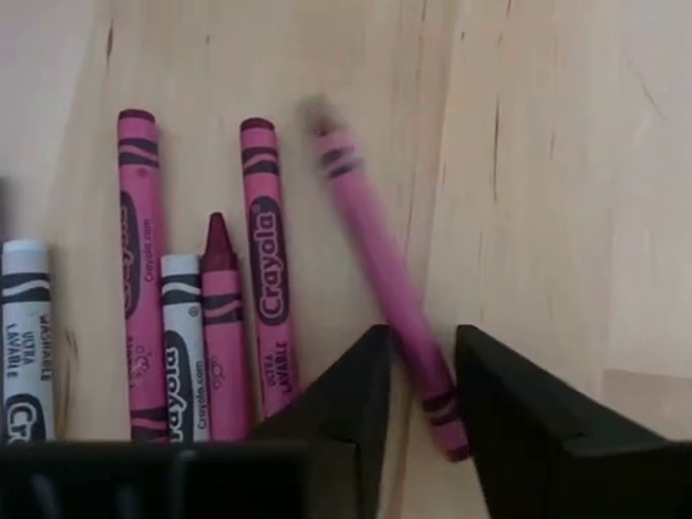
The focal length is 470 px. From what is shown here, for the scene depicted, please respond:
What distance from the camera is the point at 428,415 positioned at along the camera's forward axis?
10.2 cm

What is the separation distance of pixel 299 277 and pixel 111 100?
0.205ft

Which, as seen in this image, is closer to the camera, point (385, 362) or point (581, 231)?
point (385, 362)

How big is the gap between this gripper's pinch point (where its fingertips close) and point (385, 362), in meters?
0.022

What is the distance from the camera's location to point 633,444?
5.3cm

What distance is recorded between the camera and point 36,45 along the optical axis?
118 mm

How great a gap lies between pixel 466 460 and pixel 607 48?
0.112 meters

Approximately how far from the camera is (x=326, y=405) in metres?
0.068

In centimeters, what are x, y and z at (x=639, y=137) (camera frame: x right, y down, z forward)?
(7.7, -3.2, 11.6)

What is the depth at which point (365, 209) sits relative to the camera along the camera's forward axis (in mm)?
108

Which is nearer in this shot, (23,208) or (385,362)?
(385,362)

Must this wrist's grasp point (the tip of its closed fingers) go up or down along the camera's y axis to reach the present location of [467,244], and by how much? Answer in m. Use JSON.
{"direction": "up", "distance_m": 0.023}

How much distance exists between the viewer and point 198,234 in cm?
11.1

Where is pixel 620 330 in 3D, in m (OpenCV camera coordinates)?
(0.068, 0.018, 0.109)

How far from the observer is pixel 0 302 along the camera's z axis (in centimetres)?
10.6

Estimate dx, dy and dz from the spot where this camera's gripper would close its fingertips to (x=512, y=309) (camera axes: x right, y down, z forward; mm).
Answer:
(21, -7, 2)

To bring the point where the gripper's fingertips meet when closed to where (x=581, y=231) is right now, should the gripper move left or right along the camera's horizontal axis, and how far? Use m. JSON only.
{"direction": "right", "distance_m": 0.039}

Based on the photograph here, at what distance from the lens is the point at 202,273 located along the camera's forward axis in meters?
0.102

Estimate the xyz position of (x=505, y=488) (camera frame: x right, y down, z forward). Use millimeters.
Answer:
(26, 37, 73)

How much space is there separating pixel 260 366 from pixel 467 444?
0.049 metres

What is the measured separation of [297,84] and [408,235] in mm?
47

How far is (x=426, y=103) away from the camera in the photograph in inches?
4.60

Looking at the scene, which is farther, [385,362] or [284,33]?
[284,33]

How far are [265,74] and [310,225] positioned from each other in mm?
40

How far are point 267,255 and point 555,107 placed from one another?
0.082 metres
